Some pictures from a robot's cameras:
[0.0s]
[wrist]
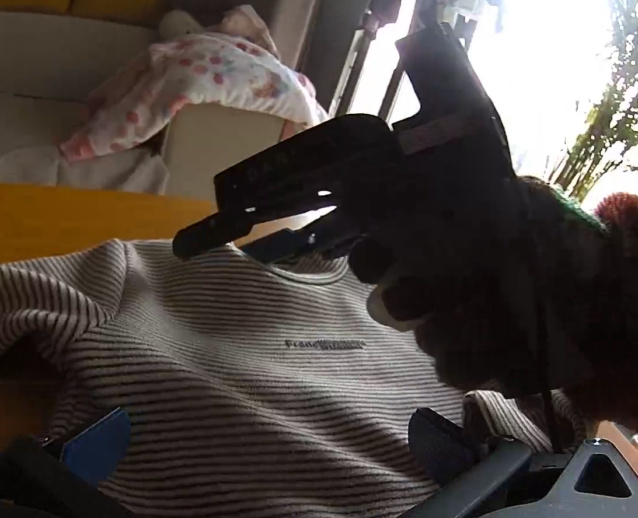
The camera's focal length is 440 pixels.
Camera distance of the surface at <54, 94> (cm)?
approx. 115.9 cm
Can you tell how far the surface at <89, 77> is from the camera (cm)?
approx. 119.6 cm
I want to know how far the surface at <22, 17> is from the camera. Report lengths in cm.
approx. 102.1 cm
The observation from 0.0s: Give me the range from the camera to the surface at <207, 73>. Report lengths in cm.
approx. 74.2 cm
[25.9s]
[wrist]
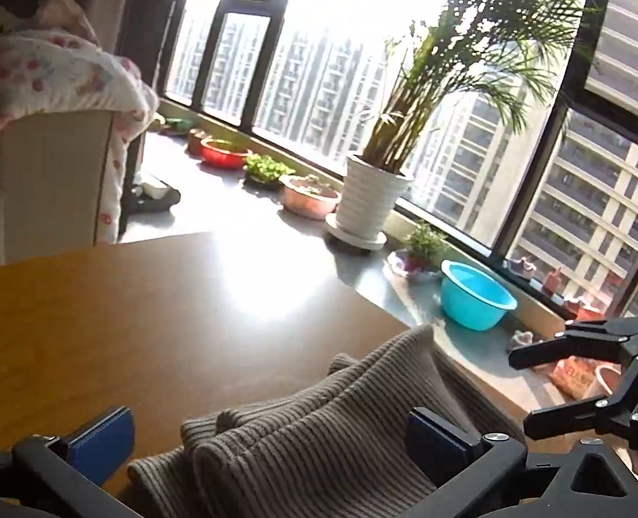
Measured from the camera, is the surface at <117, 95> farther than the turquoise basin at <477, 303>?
nope
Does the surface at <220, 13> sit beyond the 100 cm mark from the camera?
yep
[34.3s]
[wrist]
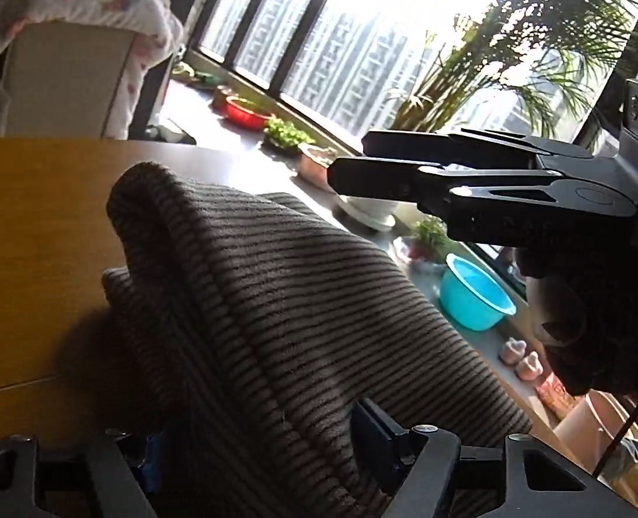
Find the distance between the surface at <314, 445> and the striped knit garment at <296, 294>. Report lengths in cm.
approx. 5.6 cm
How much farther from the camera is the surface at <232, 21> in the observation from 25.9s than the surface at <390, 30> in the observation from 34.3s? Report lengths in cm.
65.0 cm
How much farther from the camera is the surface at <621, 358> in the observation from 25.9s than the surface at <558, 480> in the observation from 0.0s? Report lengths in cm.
16.3 cm
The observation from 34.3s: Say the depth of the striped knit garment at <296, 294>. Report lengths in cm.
approx. 15.9 cm
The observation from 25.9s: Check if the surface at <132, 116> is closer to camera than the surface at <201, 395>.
nope
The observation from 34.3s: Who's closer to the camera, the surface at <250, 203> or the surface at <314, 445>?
the surface at <314, 445>
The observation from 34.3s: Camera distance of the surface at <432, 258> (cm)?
approx. 206.0 cm
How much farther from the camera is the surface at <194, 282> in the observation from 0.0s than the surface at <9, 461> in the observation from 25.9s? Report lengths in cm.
14.7 cm
